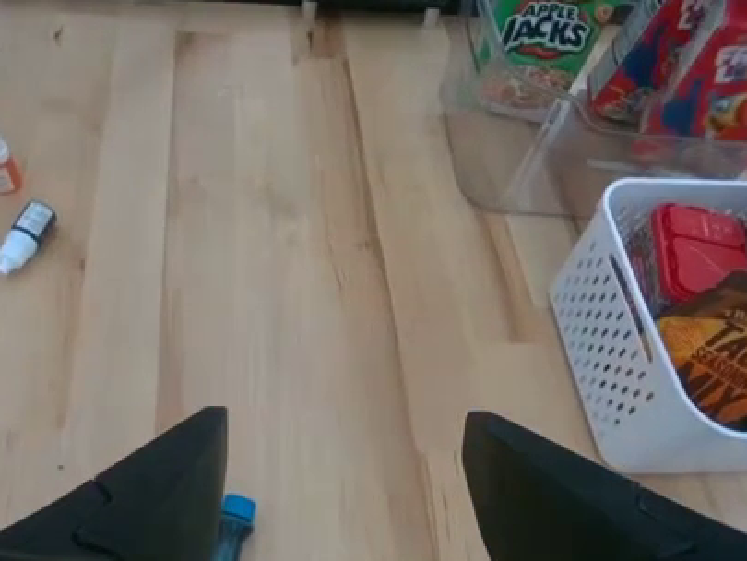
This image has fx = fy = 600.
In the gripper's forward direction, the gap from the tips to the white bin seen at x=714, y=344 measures 16.9 cm.
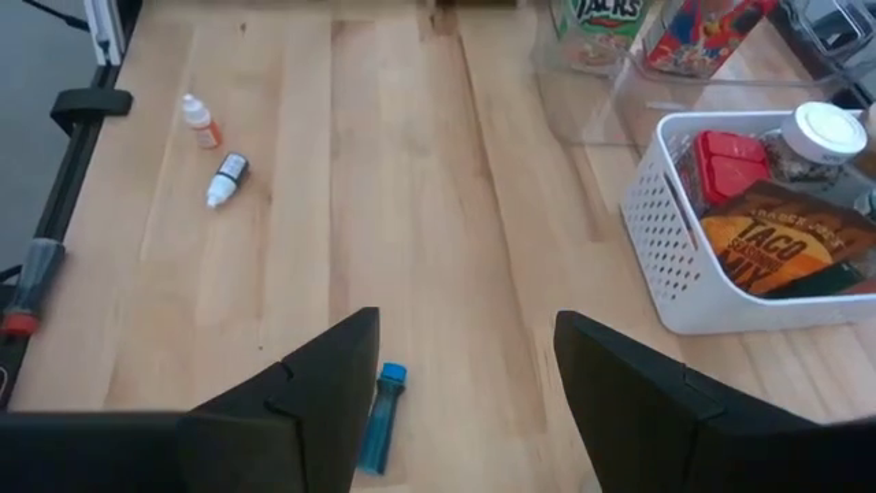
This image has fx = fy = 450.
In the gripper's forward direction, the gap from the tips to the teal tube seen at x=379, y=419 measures 11.8 cm.
